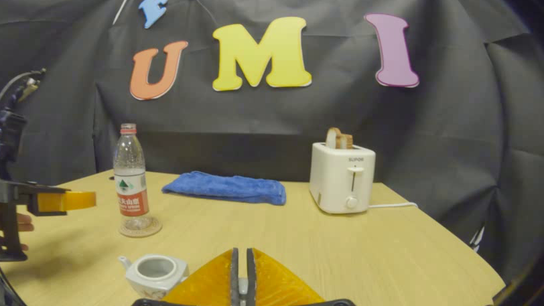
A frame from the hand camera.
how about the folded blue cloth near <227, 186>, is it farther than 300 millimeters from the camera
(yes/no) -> Yes.
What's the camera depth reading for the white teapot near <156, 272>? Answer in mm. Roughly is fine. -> 173 millimeters.
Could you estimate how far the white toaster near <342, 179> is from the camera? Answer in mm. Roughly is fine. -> 454 millimeters.
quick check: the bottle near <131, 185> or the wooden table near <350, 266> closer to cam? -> The wooden table.
